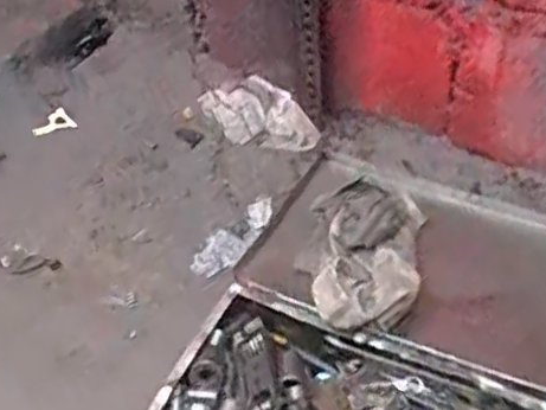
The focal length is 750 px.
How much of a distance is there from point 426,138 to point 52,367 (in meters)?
0.581

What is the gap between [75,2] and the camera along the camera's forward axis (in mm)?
1285

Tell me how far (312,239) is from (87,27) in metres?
0.624

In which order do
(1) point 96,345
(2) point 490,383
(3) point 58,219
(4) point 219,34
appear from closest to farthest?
1. (2) point 490,383
2. (1) point 96,345
3. (3) point 58,219
4. (4) point 219,34

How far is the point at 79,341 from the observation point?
0.935m

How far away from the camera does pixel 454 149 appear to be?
1.036 m

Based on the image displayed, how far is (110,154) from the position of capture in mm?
1155

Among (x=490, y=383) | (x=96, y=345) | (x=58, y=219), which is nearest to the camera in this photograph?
(x=490, y=383)

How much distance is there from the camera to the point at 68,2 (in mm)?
1294

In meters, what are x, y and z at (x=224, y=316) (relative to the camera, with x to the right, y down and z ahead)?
(-0.054, 0.124, 0.835)

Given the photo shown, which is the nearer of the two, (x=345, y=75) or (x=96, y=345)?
(x=96, y=345)

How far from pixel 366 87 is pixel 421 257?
0.311 metres

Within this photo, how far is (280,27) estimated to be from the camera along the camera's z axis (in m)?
1.107

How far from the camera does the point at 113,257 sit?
101.0cm

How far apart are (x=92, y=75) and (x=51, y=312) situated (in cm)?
44.5

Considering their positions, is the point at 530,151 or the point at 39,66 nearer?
the point at 530,151

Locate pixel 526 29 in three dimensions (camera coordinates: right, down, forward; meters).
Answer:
(0.287, -0.199, 0.860)

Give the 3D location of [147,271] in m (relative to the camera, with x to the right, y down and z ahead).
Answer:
(-0.166, 0.088, 0.991)

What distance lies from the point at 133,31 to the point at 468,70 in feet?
1.870

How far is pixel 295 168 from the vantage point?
3.463ft

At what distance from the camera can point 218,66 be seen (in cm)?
120.0

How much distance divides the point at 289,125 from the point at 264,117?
0.132ft
